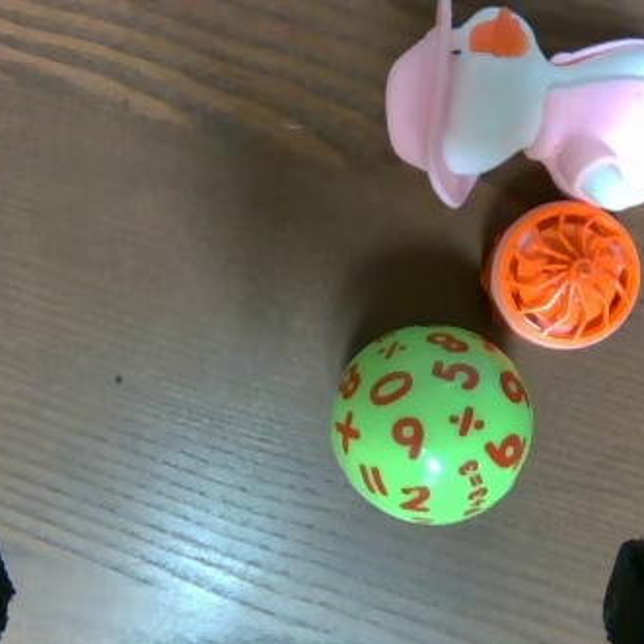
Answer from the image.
Answer true or false: the pink-white duck toy is to the right of the ball.

True.

If the arm swaps the places of the pink-white duck toy and the ball, which way does the pink-white duck toy travel in the image, right or left?

Left.

